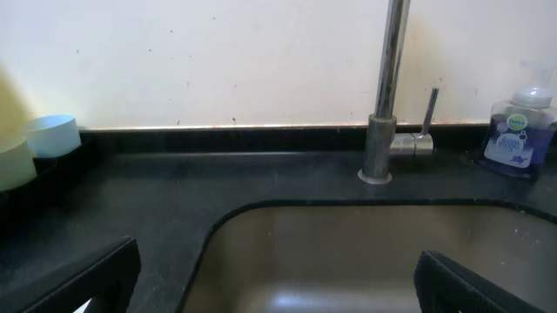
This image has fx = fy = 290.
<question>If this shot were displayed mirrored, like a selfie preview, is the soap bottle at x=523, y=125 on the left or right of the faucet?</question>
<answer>left</answer>
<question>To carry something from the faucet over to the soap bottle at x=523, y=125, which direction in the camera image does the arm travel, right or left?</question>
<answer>right</answer>
